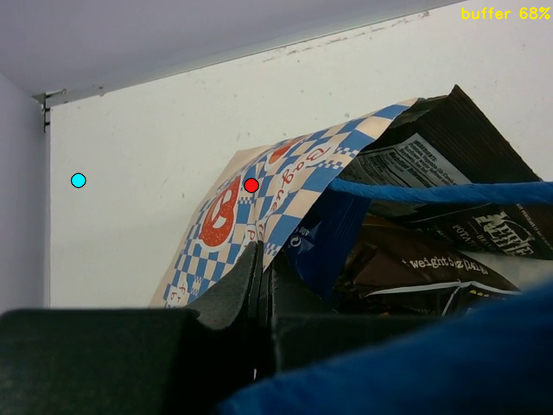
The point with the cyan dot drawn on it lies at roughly 508mm from the camera.
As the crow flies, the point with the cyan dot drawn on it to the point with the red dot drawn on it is 444mm.
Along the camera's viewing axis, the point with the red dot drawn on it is 178mm out.
